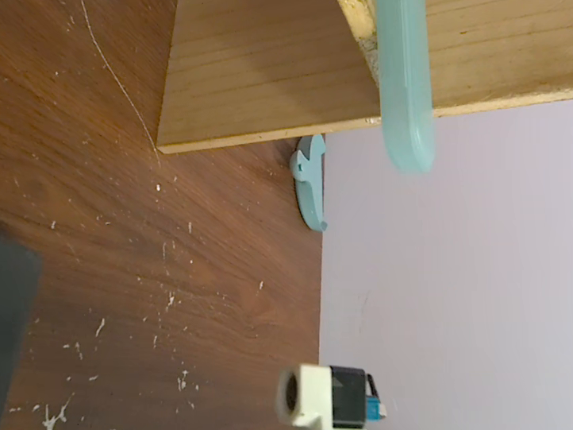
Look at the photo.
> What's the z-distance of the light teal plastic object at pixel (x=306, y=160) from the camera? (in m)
0.760
